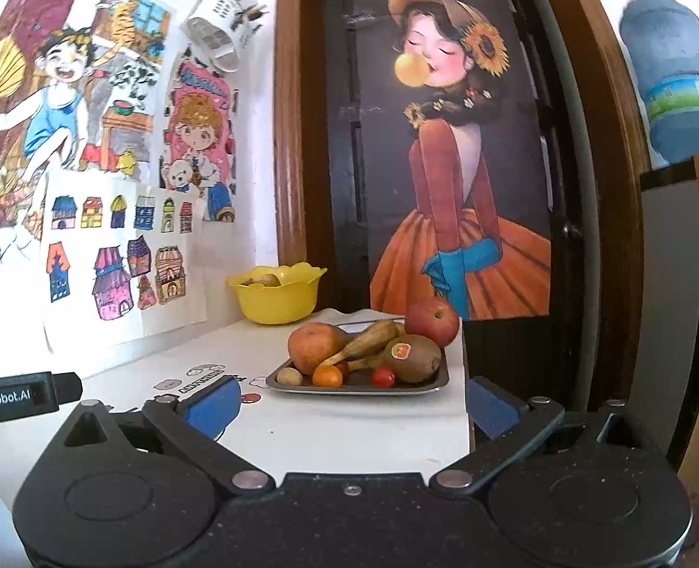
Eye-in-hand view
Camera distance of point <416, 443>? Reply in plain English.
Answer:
The distance from the camera to point <416, 443> is 26.3 centimeters.
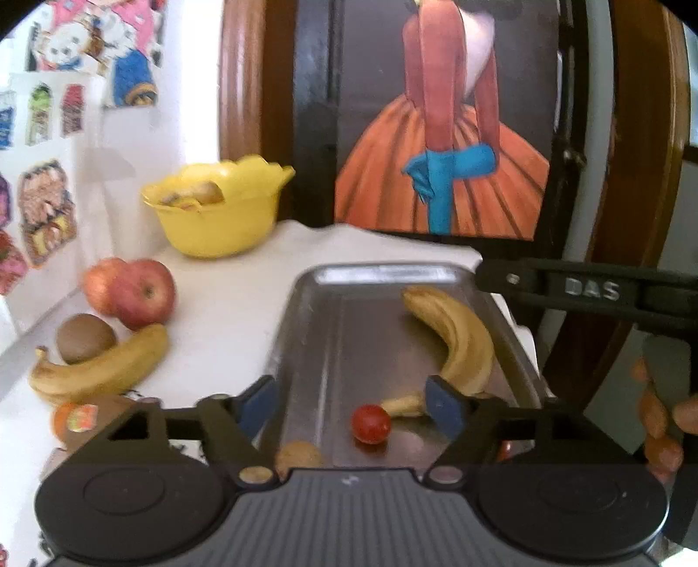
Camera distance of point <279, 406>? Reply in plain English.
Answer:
The distance from the camera to point <279, 406> is 21.4 centimeters.
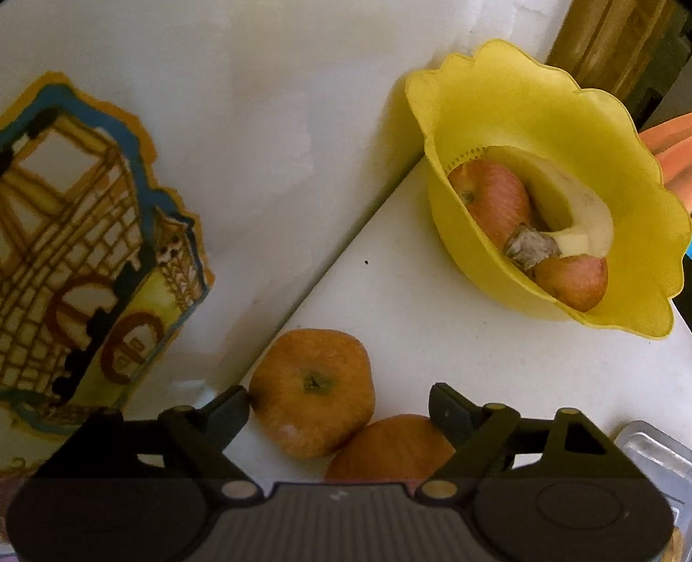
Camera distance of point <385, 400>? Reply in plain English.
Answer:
The distance from the camera to point <385, 400> is 19.4 centimeters.
